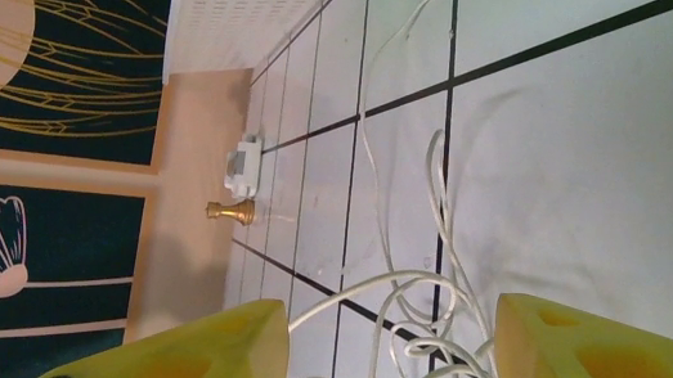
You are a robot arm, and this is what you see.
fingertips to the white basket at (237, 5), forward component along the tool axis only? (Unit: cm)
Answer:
28.6cm
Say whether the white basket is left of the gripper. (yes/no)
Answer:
Yes
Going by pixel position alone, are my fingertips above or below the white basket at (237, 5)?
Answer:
Below
